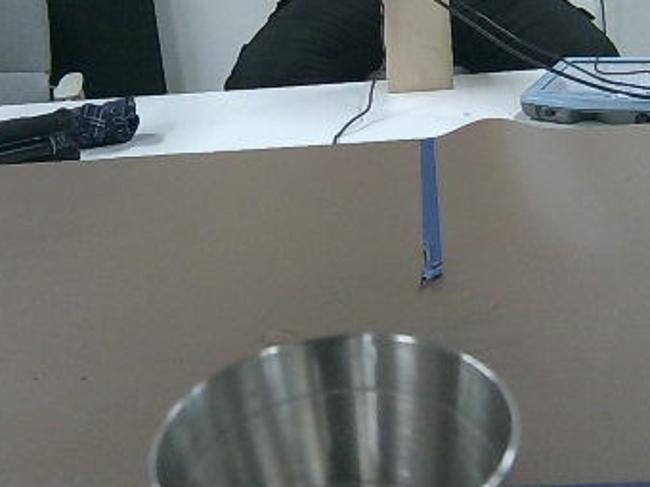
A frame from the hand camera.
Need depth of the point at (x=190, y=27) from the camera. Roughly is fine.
2512 mm.
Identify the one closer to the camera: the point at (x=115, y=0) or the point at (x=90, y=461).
The point at (x=90, y=461).
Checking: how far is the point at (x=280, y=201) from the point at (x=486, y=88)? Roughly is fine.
730 mm.
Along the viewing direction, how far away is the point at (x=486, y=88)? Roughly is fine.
1214 mm.
